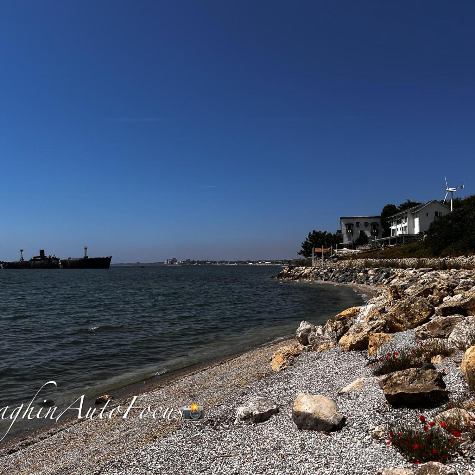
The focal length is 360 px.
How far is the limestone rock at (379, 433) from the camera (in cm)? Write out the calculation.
Endpoints: (370, 432), (387, 432)
Physical span ≈ 27.5 cm
Span in the image = 387 - 370 = 17 px
Depth = focal length × physical span / span in the image = 360 × 27.5 / 17 = 582.4 cm
